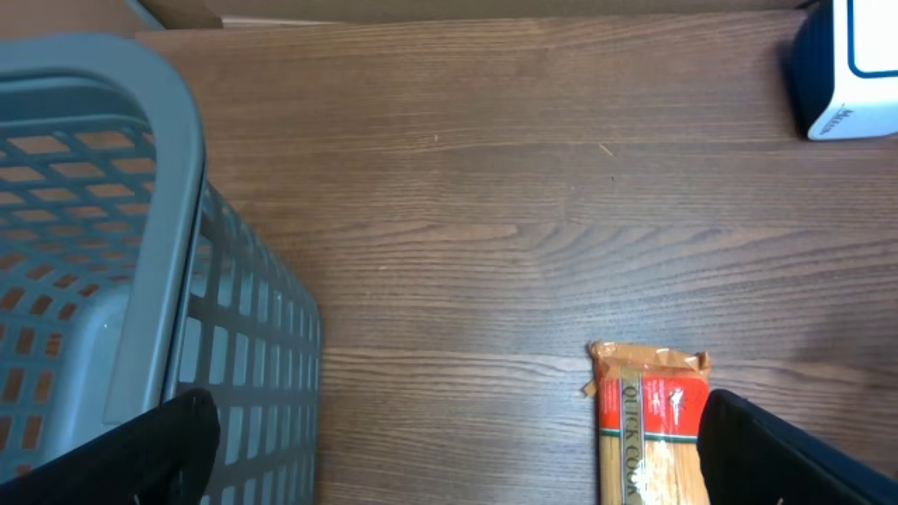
| lateral move to align with the grey basket at (157, 307) | 9.6 cm left |
| lateral move to align with the pasta pack at (650, 378) | 15.7 cm right |
| the pasta pack at (650, 378) distance along gripper axis | 20.9 cm |
